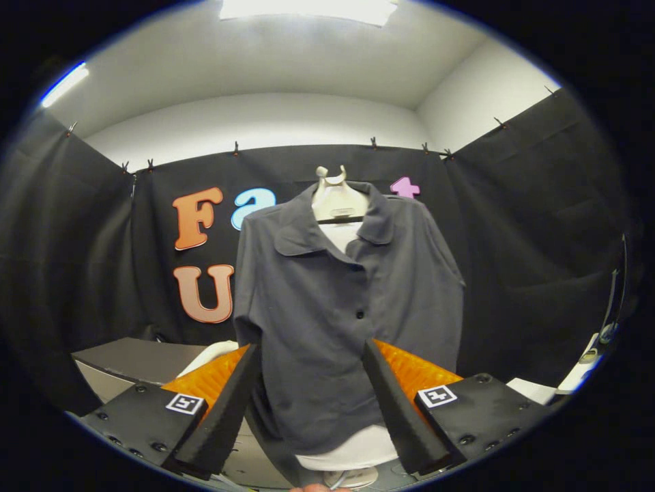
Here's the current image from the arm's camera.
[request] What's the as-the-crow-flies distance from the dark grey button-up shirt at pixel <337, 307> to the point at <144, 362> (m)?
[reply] about 0.555 m
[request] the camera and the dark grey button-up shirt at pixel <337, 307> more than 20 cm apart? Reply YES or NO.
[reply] YES
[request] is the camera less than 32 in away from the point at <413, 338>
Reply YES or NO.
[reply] YES
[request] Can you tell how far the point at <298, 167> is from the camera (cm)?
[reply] about 114.8 cm
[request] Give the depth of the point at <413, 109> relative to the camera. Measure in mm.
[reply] about 2092 mm
